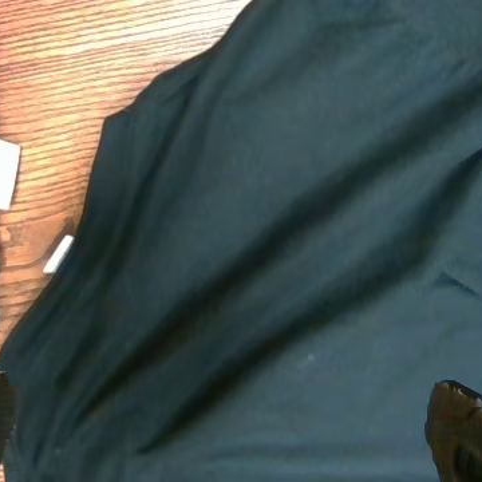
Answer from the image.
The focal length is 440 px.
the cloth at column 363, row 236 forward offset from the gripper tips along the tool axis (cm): 16.4
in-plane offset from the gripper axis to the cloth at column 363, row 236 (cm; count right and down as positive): [+8.4, +3.8]
